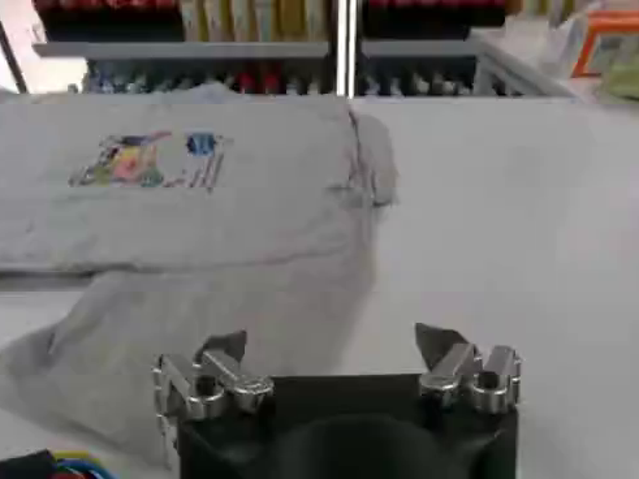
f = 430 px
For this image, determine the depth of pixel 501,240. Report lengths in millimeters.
It's 349 millimeters away.

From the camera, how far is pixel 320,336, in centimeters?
The camera is 27 centimeters from pixel 320,336.

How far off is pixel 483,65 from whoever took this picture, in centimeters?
The camera is 112 centimeters from pixel 483,65.

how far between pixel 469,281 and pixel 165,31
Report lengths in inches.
About 52 inches apart.

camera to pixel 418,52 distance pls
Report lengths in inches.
Somewhere near 50 inches.

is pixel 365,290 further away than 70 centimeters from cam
No.

